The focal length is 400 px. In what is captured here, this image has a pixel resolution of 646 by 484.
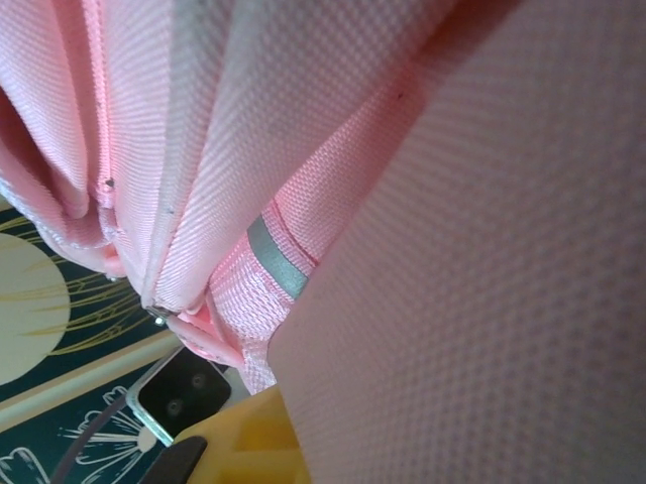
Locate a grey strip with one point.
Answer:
(277, 257)

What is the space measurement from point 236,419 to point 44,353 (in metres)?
0.762

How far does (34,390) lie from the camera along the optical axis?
64.6 centimetres

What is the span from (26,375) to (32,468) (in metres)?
0.142

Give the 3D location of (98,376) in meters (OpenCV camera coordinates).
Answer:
(-0.384, 0.223, 0.677)

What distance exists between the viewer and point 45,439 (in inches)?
24.95

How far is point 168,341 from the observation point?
721mm

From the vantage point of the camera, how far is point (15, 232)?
692mm

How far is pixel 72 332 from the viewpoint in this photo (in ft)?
2.236

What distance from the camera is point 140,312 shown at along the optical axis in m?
0.719

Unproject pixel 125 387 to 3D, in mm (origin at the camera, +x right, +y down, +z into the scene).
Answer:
(-341, 245, 684)

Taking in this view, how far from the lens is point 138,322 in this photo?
2.346ft

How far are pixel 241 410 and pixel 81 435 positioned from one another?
0.747m

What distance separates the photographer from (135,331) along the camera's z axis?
710 millimetres

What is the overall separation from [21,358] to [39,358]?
0.026 m
